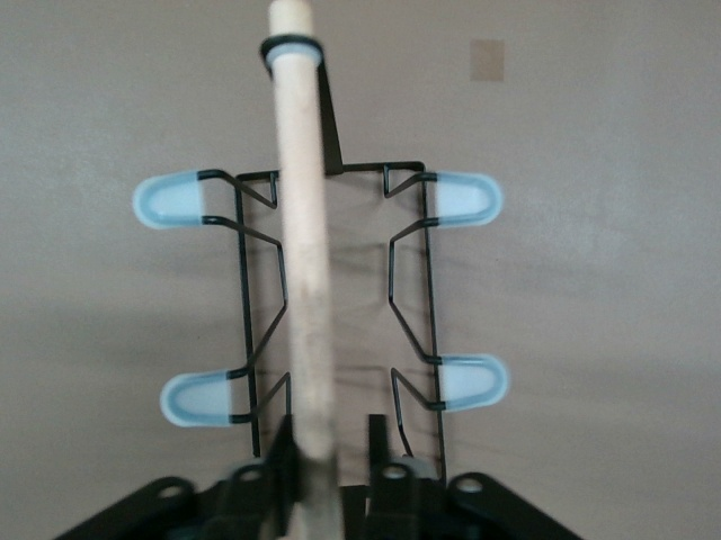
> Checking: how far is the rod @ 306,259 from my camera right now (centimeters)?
~13.0 centimeters.
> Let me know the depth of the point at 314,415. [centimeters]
~13.2 centimeters.
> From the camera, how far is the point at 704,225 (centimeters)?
~30.5 centimeters.
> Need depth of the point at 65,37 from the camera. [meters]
~0.306 meters.
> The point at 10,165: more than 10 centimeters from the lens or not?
Yes.
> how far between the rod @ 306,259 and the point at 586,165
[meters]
~0.256 meters.
